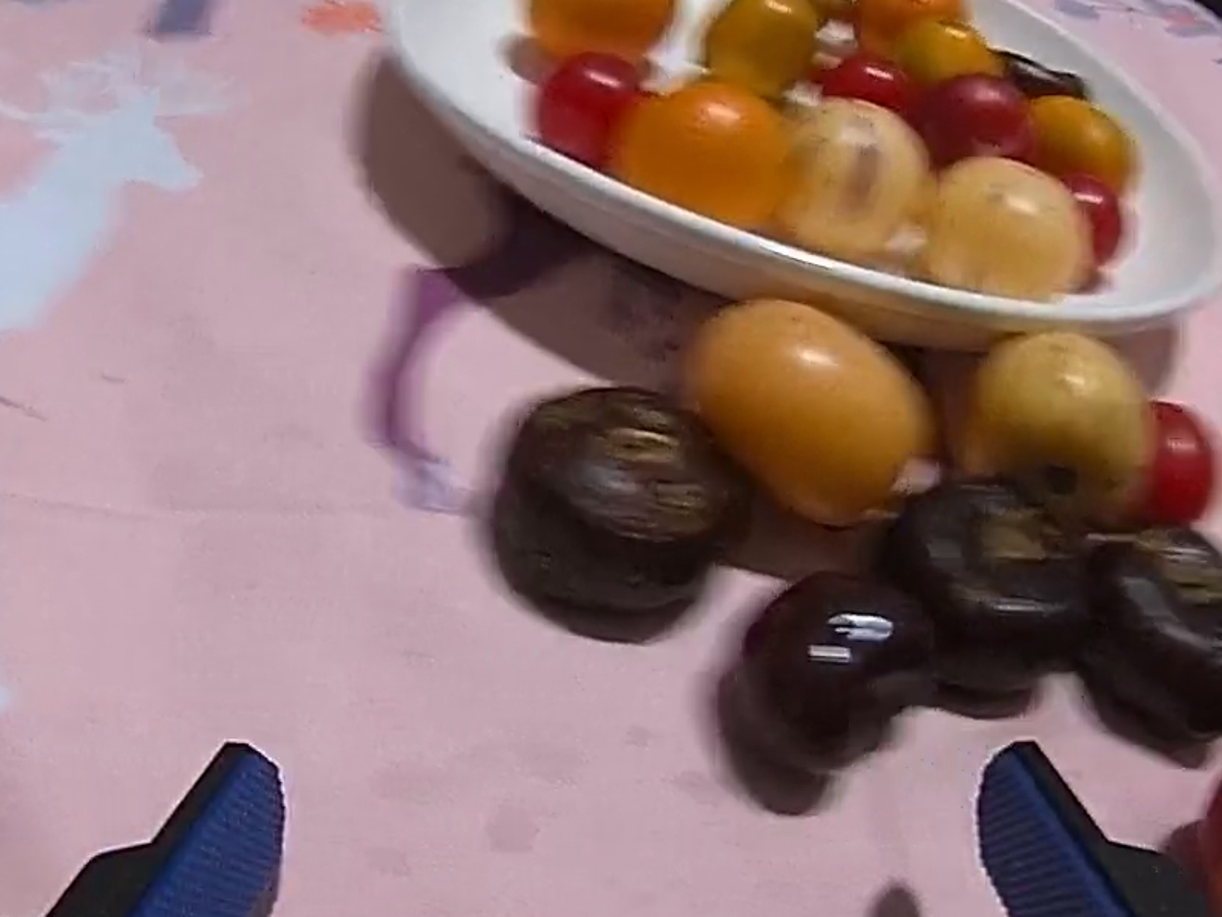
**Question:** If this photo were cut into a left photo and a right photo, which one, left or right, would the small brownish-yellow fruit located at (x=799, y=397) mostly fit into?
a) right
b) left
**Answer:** a)

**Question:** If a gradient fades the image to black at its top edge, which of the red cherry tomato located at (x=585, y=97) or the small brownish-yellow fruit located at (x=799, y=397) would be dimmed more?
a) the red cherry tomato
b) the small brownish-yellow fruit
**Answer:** a)

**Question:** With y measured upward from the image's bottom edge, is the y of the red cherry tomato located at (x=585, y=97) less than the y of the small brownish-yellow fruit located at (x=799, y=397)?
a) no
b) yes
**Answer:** a)

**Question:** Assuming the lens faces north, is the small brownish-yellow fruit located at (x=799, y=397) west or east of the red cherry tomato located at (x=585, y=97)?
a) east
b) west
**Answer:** a)

